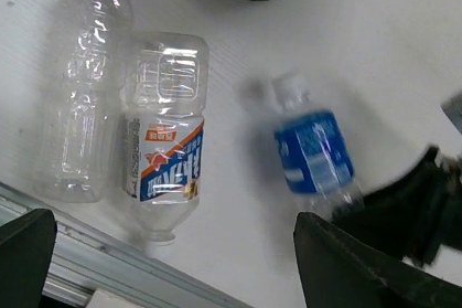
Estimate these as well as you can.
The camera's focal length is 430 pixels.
Determine the length of the blue-labelled bottle seen at 320,172.
[A] 0.154m
[B] 0.085m
A

Across, is the blue-labelled bottle seen at 320,172 bigger than 0.1m?
[A] Yes
[B] No
B

Compute the depth of the blue-labelled bottle seen at 320,172 in camera coordinates.
[A] 0.395m
[B] 0.276m
[C] 0.564m
A

